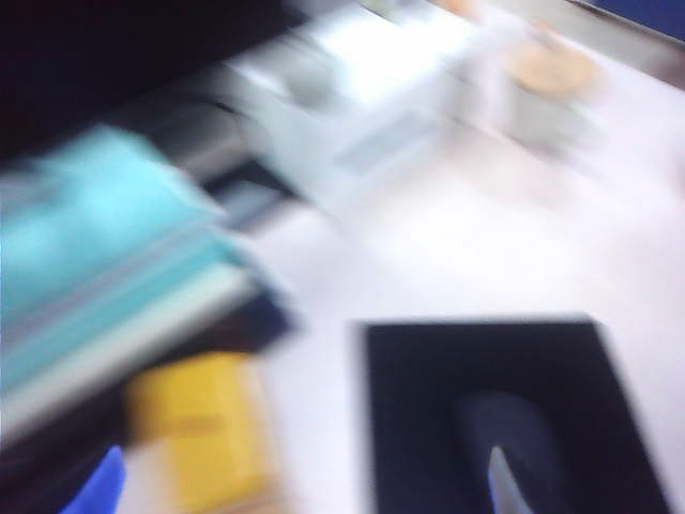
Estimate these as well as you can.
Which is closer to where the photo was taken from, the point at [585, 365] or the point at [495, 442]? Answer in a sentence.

Of the point at [585, 365] and the point at [495, 442], the shallower in depth is the point at [495, 442].

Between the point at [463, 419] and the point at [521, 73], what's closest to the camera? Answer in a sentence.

Of the point at [521, 73] and the point at [463, 419], the one nearer the lens is the point at [463, 419].

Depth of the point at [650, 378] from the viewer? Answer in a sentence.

The distance between the lens and the point at [650, 378] is 40.5cm.

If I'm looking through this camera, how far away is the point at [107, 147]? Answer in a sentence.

The point at [107, 147] is at a depth of 45.0cm.

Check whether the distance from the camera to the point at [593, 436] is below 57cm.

yes

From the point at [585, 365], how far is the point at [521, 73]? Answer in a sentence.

The Euclidean distance from the point at [585, 365] to the point at [521, 73] measures 32.5cm.

